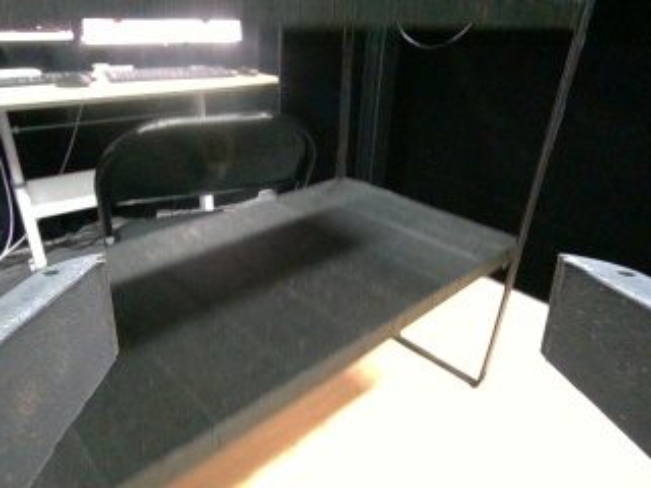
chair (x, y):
<198, 153>
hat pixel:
Hat not found.
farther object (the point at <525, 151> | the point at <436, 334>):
The point at <525, 151>.
